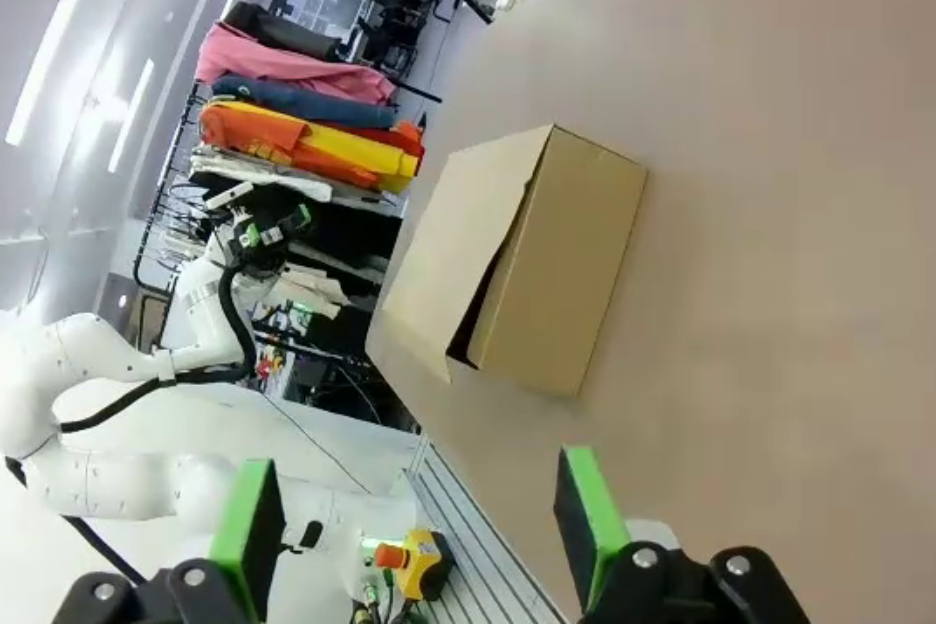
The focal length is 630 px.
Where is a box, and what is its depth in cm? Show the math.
Location: (502, 289)
Edge pixels: (474, 365), (557, 127)
Apparent span = sqrt((557 - 474)**2 + (365 - 127)**2) = 252 px
Real span ~ 17.8 cm
Depth = focal length * real span / apparent span = 630 * 17.8 / 252 = 44.5 cm
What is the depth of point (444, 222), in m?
0.594
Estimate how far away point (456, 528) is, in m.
0.877
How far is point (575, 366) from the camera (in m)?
0.455
